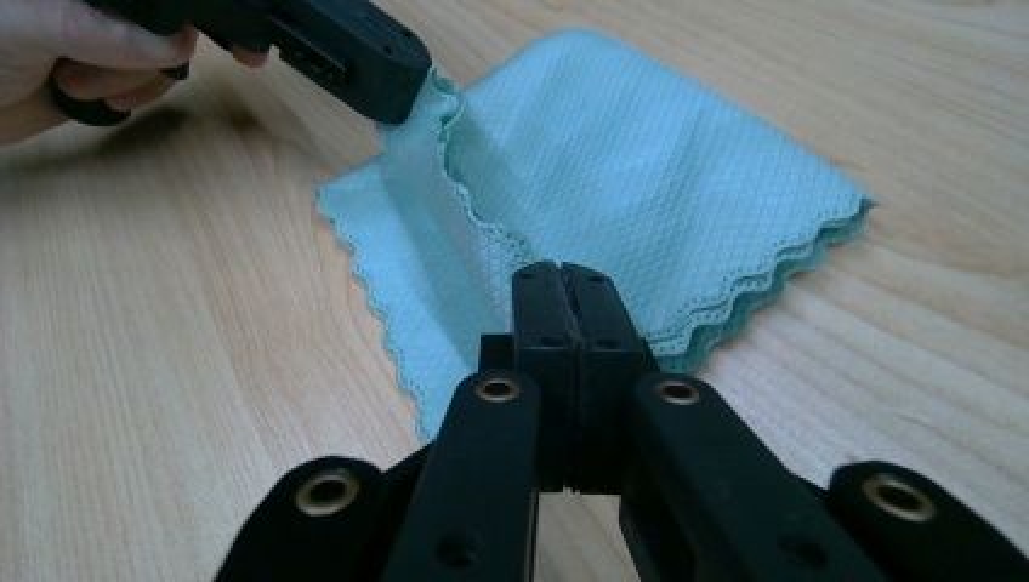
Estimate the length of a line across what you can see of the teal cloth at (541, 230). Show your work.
Physical size ≈ 12.1 cm
Edge pixels: (375, 307), (767, 127)
Size in pixels = √((767 - 375)² + (307 - 127)²) = 431 px
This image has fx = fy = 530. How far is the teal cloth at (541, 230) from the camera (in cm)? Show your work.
Distance from the camera = focal length × physical size / size in pixels = 530 × 12.1 / 431 = 14.9 cm
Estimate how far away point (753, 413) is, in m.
0.12
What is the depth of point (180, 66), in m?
0.16
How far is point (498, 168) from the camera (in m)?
0.16
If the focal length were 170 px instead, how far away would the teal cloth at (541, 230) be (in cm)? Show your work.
Distance from the camera = focal length × physical size / size in pixels = 170 × 12.1 / 431 = 4.8 cm
